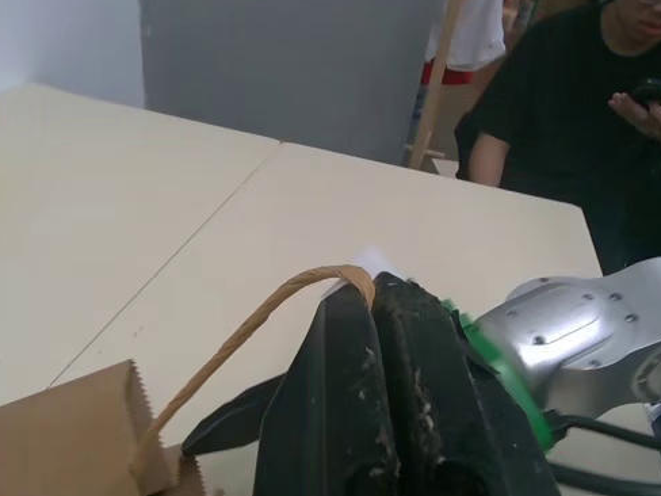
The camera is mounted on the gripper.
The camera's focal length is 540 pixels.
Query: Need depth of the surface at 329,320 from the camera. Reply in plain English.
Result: The depth is 7.4 cm.
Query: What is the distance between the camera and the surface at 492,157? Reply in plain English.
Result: About 98.2 cm.
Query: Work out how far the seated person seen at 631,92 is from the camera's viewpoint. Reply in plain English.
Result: About 87.5 cm from the camera.
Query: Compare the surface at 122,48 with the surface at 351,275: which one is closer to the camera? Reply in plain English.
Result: The closer one is the surface at 351,275.
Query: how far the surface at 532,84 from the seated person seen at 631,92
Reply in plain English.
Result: It comes to 15.9 cm.
